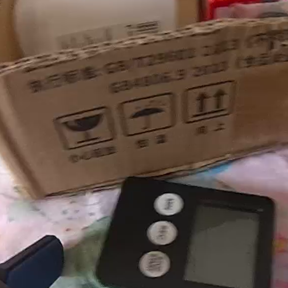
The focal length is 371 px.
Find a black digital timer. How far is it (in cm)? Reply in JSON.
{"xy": [188, 244], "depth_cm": 14.6}
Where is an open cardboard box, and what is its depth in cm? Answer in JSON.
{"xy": [188, 87], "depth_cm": 13.3}
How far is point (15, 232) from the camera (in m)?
0.15
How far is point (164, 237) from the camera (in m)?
0.15
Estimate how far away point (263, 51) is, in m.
0.13
